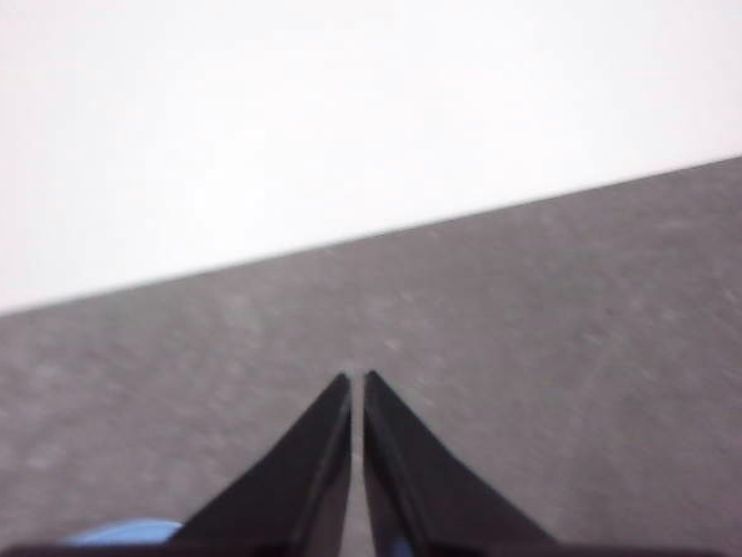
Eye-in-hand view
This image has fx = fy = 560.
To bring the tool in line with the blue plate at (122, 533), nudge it left.
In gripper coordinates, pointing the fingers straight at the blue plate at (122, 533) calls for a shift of 14 centimetres left and 21 centimetres down.
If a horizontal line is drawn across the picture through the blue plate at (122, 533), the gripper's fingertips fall above it.
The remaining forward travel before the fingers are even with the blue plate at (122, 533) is 16 centimetres.
